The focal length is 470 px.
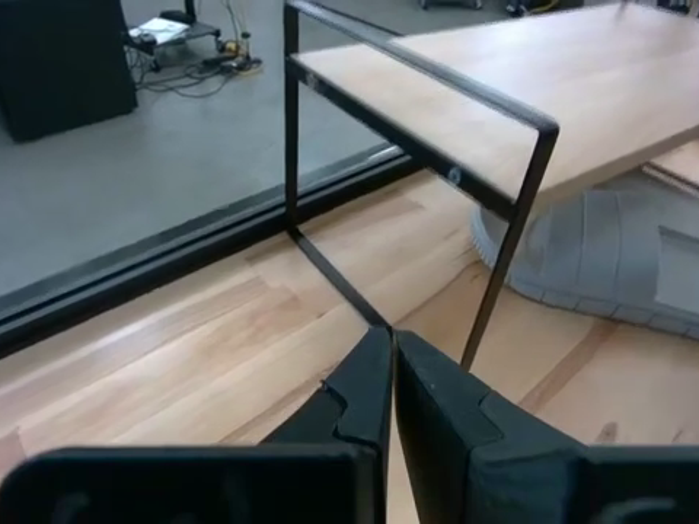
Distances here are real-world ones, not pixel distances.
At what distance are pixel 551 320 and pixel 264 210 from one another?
0.244 m

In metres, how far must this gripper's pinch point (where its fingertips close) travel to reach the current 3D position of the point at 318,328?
0.225

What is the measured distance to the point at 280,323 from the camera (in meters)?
0.332

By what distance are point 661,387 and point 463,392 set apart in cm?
31.0

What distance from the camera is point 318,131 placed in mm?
2453

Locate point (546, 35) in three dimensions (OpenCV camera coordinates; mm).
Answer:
(159, -183, 379)

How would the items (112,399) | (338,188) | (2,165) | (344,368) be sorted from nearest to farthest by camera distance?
(344,368) < (112,399) < (338,188) < (2,165)

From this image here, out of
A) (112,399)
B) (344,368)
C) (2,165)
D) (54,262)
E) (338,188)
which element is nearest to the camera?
(344,368)

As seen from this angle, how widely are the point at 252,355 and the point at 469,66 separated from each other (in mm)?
241

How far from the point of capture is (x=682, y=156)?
0.553 metres

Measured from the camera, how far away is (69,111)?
2257 mm

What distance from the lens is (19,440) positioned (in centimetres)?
26.0

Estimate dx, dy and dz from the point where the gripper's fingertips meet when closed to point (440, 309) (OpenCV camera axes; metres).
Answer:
(0.058, 0.015, 0.242)

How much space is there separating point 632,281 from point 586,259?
0.035 meters

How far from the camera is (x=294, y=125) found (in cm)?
34.4

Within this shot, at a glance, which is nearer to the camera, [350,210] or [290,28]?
[290,28]

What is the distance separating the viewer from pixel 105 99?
2.349 m

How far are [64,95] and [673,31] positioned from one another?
2488 millimetres

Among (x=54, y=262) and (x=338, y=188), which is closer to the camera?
(x=338, y=188)

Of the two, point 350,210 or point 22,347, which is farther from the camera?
point 350,210

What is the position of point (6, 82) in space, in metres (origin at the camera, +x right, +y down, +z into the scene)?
(-1.478, -0.775, 2.016)

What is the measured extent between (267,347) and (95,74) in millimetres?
2448

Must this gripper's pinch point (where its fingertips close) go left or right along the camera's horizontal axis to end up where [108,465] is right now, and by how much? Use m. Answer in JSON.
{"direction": "left", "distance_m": 0.028}

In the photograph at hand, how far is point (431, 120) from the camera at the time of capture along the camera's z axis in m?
0.253

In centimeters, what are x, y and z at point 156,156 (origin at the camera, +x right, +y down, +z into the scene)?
(-90.3, -49.4, 220.2)

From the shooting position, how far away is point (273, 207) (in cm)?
40.3

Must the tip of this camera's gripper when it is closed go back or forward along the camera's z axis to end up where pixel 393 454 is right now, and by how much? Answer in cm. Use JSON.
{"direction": "forward", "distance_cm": 15.8}
